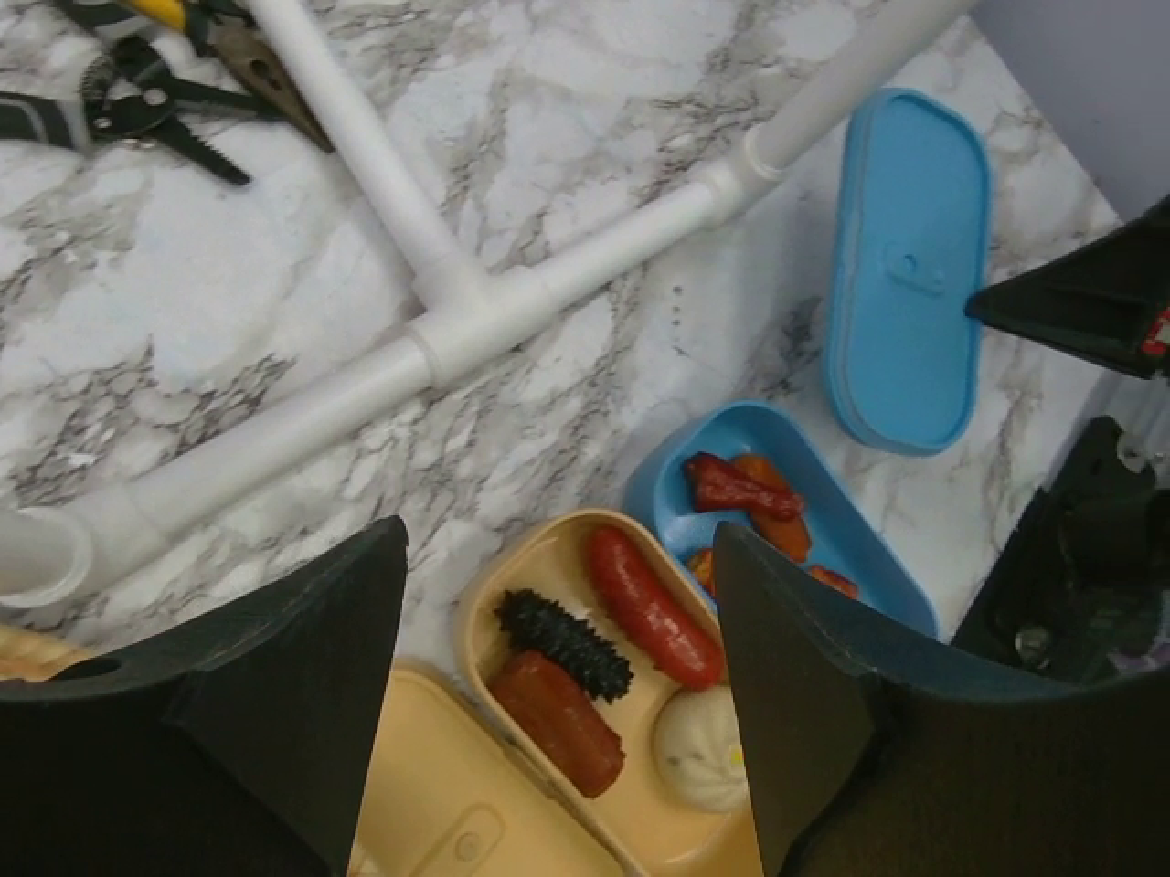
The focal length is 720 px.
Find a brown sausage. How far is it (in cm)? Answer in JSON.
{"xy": [558, 717], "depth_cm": 31.4}
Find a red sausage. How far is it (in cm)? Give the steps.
Position in the image: (649, 607)
Endpoints: (587, 538), (712, 686)
Apparent span = sqrt((712 - 587)**2 + (686 - 538)**2) = 194 px
True span ~ 9.3 cm
Distance = focal length * true span / apparent span = 720 * 9.3 / 194 = 34.5 cm
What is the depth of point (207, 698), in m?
0.072
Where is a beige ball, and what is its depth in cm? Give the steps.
Position in the image: (704, 750)
Endpoints: (688, 692), (706, 809)
Apparent span = sqrt((706 - 688)**2 + (809 - 692)**2) = 118 px
True span ~ 5.3 cm
Distance = focal length * true span / apparent span = 720 * 5.3 / 118 = 32.3 cm
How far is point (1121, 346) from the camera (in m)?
0.324
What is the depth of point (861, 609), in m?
0.097
